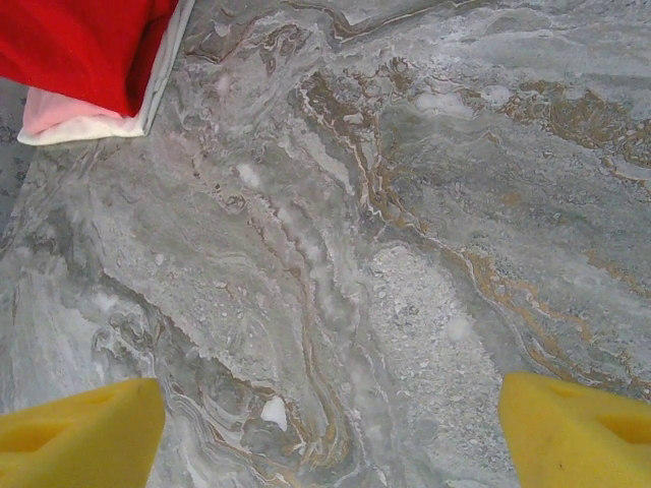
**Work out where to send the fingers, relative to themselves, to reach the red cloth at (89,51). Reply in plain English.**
To land the fingertips on the red cloth, translate the gripper 223mm left, 79mm up and 343mm forward.

